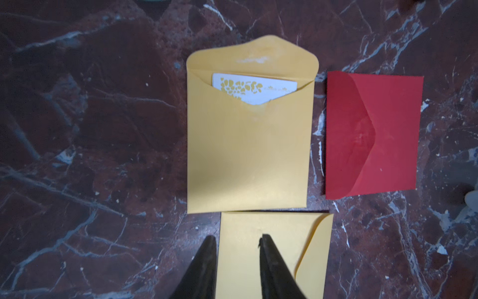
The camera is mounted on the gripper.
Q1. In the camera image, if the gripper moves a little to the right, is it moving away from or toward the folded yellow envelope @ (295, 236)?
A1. Toward.

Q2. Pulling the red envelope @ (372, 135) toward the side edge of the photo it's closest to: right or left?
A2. Right.

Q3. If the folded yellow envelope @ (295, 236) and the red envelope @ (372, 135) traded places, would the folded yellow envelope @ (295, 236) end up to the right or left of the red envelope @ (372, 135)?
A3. Right.

